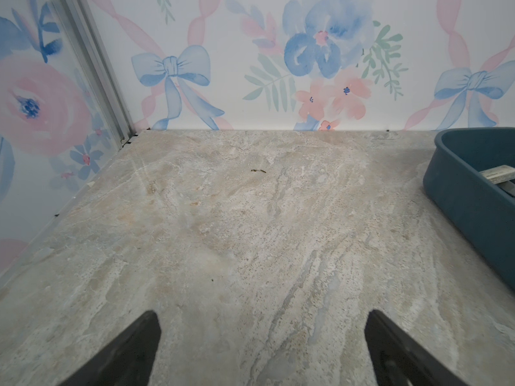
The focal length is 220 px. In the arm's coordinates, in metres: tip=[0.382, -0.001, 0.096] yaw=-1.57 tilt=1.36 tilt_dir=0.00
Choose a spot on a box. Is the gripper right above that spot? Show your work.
Box: at (495, 234)
Spot straight below the gripper: (266, 378)
Error right in the image ≈ 0.211 m
Error up in the image ≈ 0.091 m
Image right, in the arm's axes = (cos(yaw), sin(yaw)) = (cos(-1.57), sin(-1.57)) = (0.001, -1.000)
Image up, in the arm's axes = (-sin(yaw), cos(yaw)) = (1.000, 0.001)
Move = error right × image right + error up × image up = 0.211 × (0.001, -1.000) + 0.091 × (1.000, 0.001) = (0.091, -0.211) m
Target = tip + move = (0.382, -0.001) + (0.091, -0.211) = (0.473, -0.212) m
Length of the move = √(0.091² + (-0.211)²) = 0.230 m
Lined up (within 0.02 m)? 0.230 ≥ 0.02, so no
